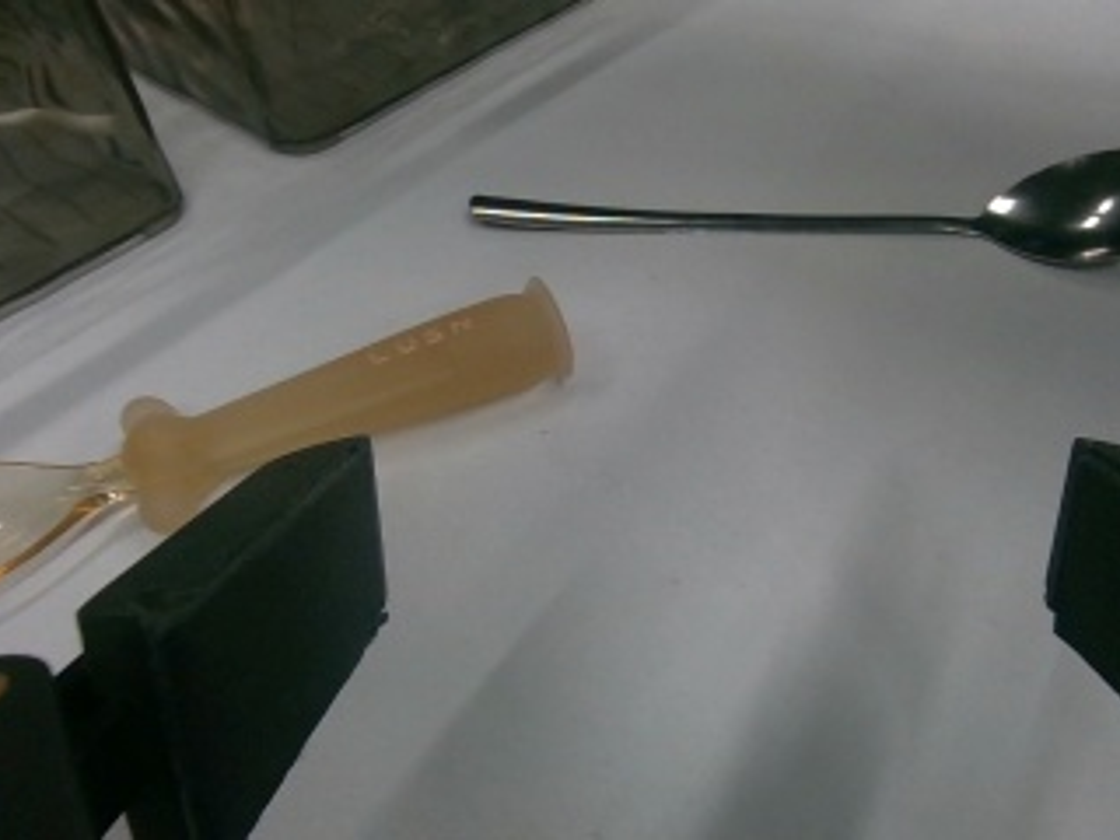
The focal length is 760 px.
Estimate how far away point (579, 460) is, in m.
0.151
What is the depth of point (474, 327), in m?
0.147
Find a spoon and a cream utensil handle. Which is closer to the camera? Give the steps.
Spoon: pixel (1114, 201), depth ≈ 19.1 cm
Cream utensil handle: pixel (484, 351), depth ≈ 14.7 cm
Compare the depths: 14.7 < 19.1
Closer: cream utensil handle
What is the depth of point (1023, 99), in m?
0.256
